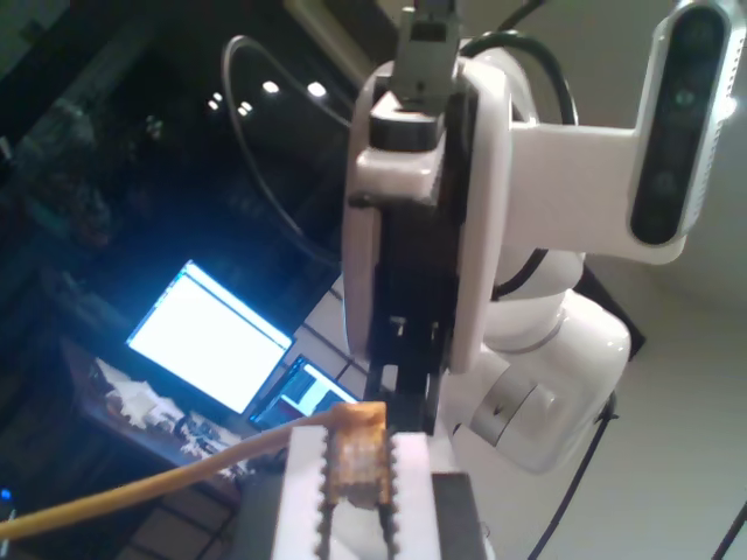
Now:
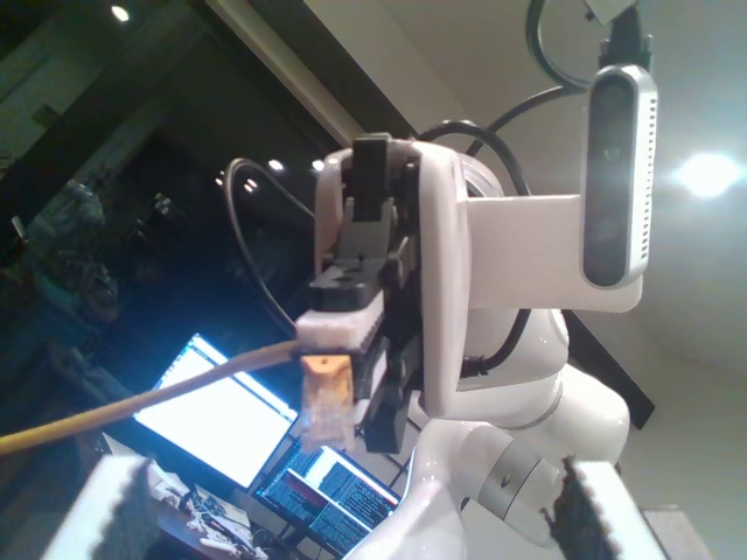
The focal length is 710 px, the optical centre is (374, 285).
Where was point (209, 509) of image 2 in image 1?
[204, 433]
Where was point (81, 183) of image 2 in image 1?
[70, 103]
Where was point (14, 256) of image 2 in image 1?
[3, 178]
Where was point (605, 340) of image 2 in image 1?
[600, 274]
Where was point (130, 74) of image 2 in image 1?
out of view
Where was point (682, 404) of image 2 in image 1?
[673, 338]
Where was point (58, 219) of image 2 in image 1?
[48, 141]
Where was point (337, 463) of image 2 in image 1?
[330, 391]
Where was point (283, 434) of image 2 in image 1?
[276, 361]
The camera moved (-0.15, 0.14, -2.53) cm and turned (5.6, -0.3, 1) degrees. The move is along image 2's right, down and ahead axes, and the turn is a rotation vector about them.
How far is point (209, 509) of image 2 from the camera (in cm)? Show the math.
In image 1: (204, 433)
Lens distortion: small
Without the rotation = (204, 433) rotated by (-5.6, 0.3, -1) degrees = (207, 510)
Parallax in x = 207 − 209 = -2 px, too small to triangulate
Depth ≈ 243.8 cm
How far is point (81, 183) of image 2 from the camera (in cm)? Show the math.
In image 1: (70, 103)
Lens distortion: small
Without the rotation = (70, 103) rotated by (-5.6, 0.3, -1) degrees = (78, 181)
Parallax in x = 78 − 81 = -3 px, too small to triangulate
Depth ≈ 311.8 cm
